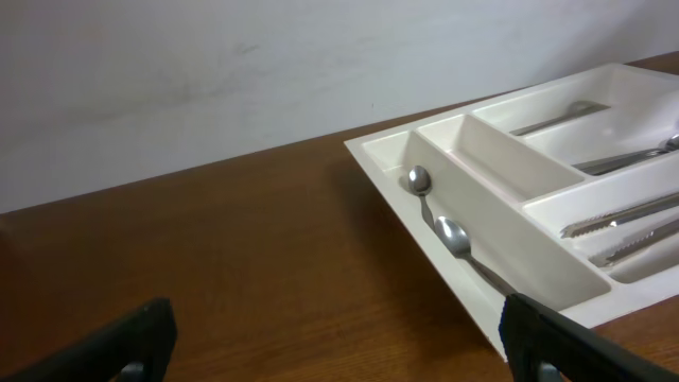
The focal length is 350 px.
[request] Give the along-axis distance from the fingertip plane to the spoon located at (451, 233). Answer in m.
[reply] 0.206
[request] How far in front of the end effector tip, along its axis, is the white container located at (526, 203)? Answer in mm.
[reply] 196
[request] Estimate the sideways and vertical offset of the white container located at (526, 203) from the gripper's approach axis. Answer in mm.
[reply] right 164, down 69
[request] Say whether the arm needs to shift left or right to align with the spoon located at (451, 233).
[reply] right
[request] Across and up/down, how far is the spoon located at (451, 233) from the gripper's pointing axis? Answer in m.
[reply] right 0.106, down 0.108
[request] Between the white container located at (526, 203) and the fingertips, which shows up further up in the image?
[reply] the white container located at (526, 203)
